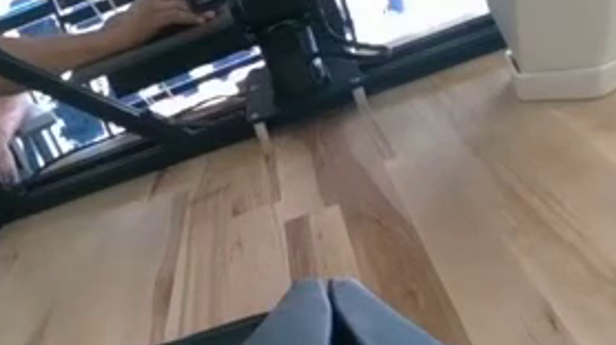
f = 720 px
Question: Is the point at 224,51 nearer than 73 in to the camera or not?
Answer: yep

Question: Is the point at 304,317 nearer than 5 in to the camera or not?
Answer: yep

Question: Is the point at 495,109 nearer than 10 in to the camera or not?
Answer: nope

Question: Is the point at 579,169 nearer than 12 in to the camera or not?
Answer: nope

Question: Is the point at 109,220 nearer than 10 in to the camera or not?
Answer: nope

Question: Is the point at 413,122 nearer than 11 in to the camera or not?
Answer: nope

